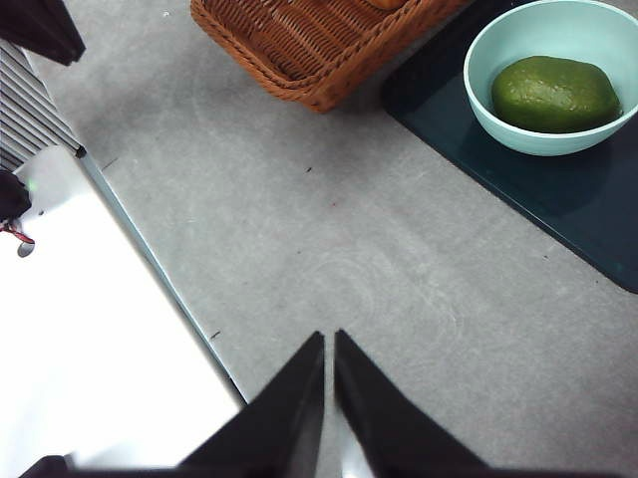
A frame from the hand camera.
Question: Which has the larger depth value, point (263,241) or point (621,407)?
Answer: point (263,241)

Question: In the actual world, point (451,382) is how far from point (356,424)?
Answer: about 0.235 m

Question: Distance from camera: which is greater, point (46,363) or point (451,382)?
Answer: point (46,363)

Question: Estimate how far from the lens point (129,416) is.
Answer: about 0.339 m

Question: Given point (356,424) and point (135,236), return the one closer to the camera.
Answer: point (356,424)

Question: What distance separates point (263,241) from point (46,363)?
Answer: about 0.208 m

